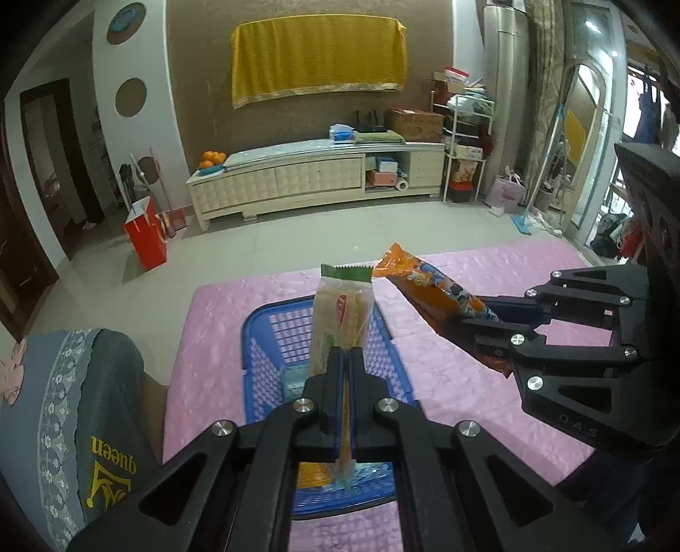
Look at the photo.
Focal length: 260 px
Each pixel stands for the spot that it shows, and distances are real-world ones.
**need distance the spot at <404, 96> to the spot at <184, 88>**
157.1 centimeters

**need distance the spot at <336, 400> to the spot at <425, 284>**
8.4 centimeters

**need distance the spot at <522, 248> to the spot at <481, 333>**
67.5 centimeters

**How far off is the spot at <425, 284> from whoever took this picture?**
13.9 centimeters

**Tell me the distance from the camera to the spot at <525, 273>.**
54.9 centimeters

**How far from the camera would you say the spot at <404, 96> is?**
149.8 centimeters

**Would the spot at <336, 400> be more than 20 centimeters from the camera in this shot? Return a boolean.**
false

